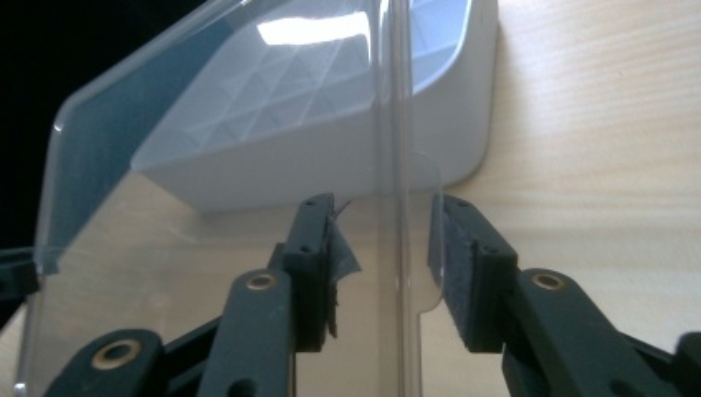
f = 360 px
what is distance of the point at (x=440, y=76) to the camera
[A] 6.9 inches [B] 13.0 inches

[A]

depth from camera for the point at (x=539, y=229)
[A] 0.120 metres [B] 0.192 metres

[B]

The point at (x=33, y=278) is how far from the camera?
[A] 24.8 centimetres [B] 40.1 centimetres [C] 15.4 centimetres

[A]

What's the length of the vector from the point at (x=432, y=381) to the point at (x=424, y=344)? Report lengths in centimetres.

1.7 centimetres

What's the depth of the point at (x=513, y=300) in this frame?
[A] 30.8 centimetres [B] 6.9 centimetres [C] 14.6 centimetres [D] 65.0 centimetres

[B]

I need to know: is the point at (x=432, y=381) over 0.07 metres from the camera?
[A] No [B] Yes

[B]

